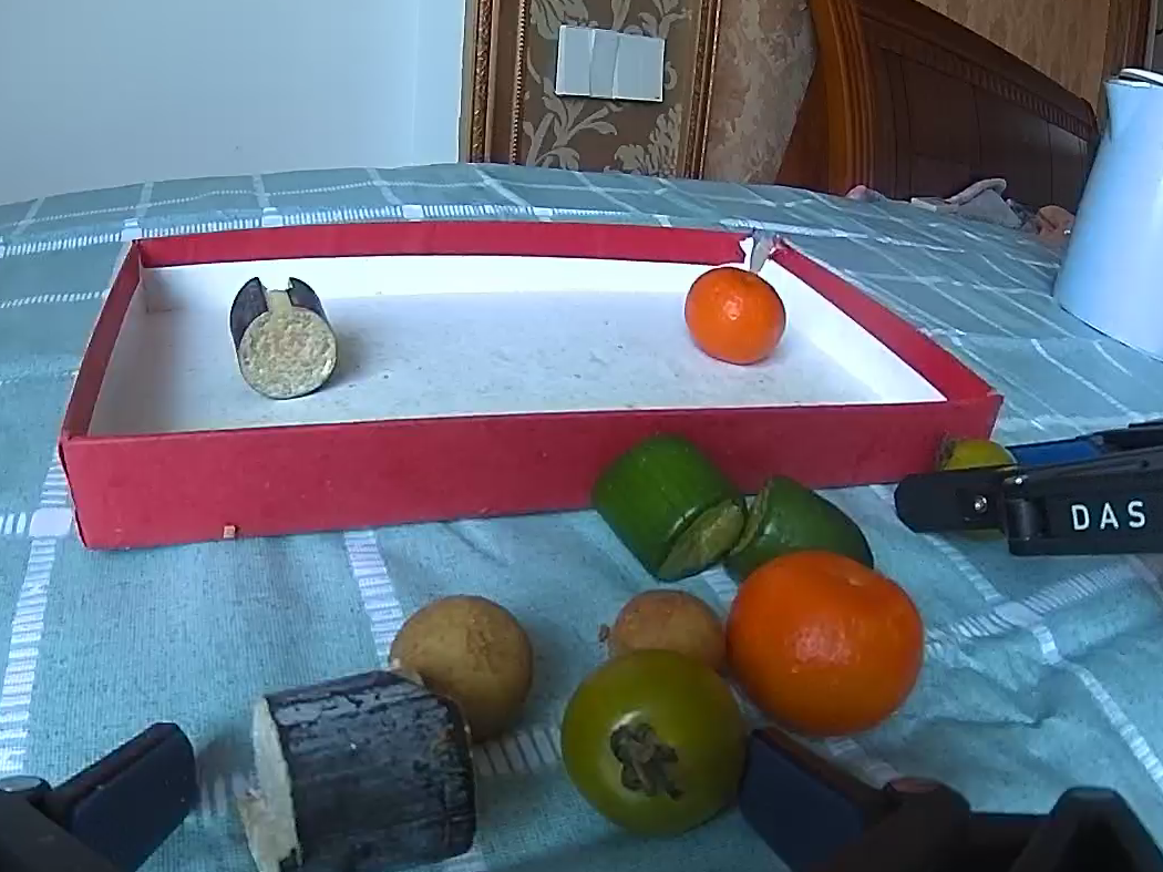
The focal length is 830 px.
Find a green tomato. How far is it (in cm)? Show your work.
Location: (654, 731)
Edge pixels: (582, 794), (729, 689)
Apparent span = sqrt((729 - 582)^2 + (794 - 689)^2) = 181 px
Actual span: about 3.2 cm
Distance from the camera = focal length * actual span / apparent span = 830 * 3.2 / 181 = 14.7 cm
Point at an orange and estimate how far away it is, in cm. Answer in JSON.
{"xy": [820, 636], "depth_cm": 15.7}
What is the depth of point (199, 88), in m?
0.752
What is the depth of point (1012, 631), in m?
0.203
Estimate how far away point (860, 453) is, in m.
0.252
